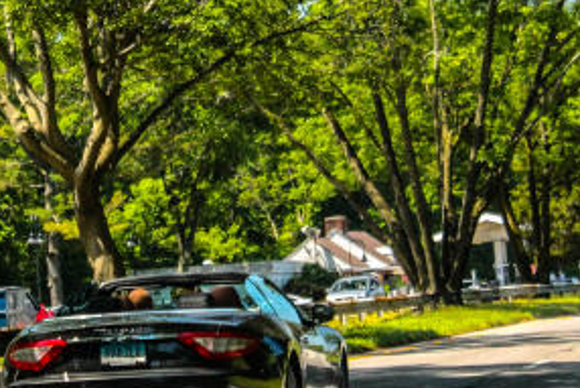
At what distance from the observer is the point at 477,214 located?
155ft

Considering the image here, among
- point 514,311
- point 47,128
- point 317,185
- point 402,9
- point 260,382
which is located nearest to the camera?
point 260,382

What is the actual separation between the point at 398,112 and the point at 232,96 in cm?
1084

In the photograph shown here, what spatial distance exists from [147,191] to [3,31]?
25916 mm

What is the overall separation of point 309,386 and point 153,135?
37035mm

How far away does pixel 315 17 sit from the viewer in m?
29.7

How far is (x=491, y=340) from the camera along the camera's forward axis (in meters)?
29.9

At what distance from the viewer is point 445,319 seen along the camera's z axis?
38.9 m

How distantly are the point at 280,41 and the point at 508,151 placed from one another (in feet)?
58.0

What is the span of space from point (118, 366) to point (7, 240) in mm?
68618

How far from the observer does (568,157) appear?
6079 centimetres

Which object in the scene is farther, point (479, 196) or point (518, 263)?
point (518, 263)

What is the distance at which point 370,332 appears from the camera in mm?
31344

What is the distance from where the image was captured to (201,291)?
1056 centimetres

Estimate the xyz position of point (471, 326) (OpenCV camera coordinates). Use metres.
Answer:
(4.44, 3.22, 37.87)

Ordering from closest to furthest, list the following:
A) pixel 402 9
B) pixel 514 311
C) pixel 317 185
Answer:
1. pixel 402 9
2. pixel 514 311
3. pixel 317 185

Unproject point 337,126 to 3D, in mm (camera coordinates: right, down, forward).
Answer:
(1381, -1946, 44170)

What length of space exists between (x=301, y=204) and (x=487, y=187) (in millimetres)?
30652

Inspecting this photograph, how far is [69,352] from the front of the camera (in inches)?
371

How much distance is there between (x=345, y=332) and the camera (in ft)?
102

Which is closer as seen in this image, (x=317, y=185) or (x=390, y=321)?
(x=390, y=321)

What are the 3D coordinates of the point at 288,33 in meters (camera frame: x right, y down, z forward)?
(-0.02, -3.13, 29.54)

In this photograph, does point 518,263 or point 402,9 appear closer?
point 402,9
